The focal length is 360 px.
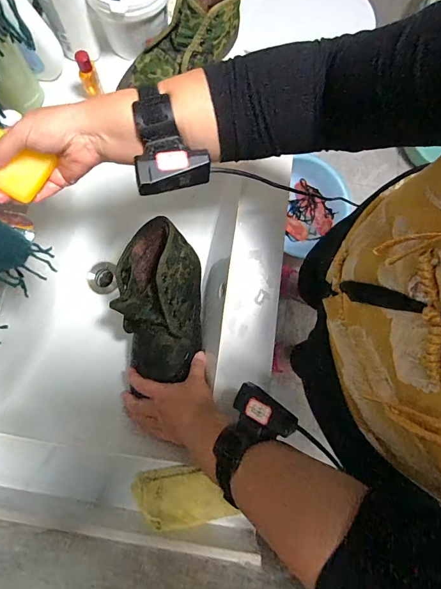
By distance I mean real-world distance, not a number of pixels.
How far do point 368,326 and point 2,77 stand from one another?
1.815 feet

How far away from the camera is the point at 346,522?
1.131 feet

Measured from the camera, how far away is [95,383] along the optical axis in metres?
0.593

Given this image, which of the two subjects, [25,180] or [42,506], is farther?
[42,506]

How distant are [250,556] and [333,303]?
30.1 cm

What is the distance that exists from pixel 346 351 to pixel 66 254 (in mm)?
494

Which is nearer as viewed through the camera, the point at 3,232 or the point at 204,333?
the point at 3,232

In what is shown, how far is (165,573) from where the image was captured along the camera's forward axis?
1.381 feet

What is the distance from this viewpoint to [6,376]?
0.549 m

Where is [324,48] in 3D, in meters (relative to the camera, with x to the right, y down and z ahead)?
(0.092, -0.216, 0.289)

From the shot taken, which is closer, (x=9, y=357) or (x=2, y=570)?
(x=2, y=570)

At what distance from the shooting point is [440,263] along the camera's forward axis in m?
0.243

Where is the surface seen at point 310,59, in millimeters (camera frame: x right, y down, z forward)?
(80, -208, 292)

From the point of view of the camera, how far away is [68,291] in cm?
64.6

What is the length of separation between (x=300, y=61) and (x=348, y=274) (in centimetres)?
20.7

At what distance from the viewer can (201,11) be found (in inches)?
17.00

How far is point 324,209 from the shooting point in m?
1.309

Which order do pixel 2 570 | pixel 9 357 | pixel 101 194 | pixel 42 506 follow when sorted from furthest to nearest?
pixel 101 194 → pixel 9 357 → pixel 42 506 → pixel 2 570

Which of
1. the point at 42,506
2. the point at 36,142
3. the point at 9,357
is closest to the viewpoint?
the point at 36,142

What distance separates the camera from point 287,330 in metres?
1.340

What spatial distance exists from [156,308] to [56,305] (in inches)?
8.61

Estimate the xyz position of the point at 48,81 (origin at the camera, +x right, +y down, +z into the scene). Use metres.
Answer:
(-0.290, -0.357, 0.541)

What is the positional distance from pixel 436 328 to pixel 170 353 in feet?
1.266
